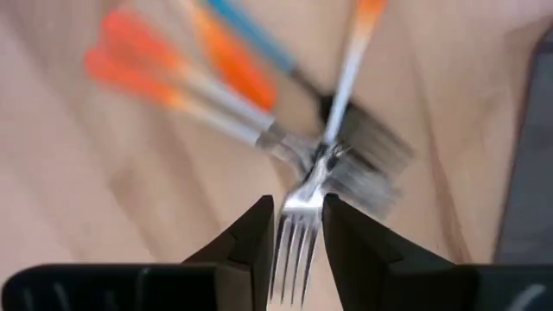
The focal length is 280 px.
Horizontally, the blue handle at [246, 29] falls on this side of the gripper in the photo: left
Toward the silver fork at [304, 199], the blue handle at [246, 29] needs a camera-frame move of 0.03 m right, 0.09 m down and 0.03 m forward.
